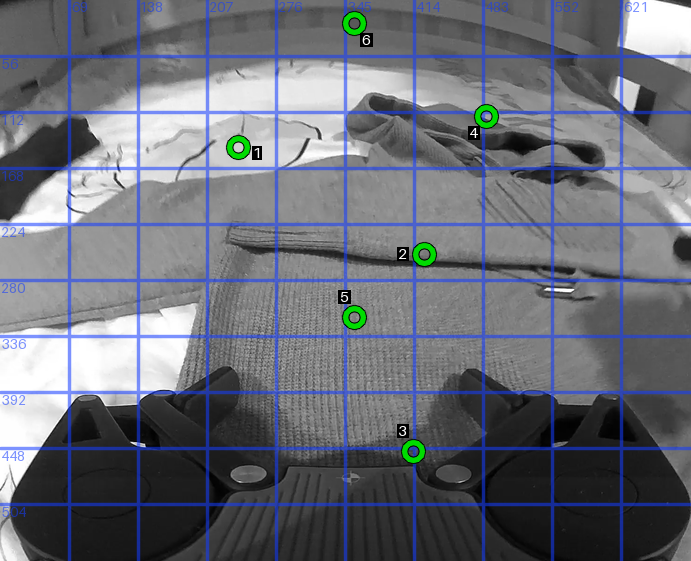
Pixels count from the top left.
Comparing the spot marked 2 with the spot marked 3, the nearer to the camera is the spot marked 3.
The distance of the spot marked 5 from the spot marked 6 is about forty-three inches.
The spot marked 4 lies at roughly eighteen inches from the camera.
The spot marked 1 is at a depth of twelve inches.
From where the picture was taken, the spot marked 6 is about thirty-four inches away.
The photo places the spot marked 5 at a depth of six inches.
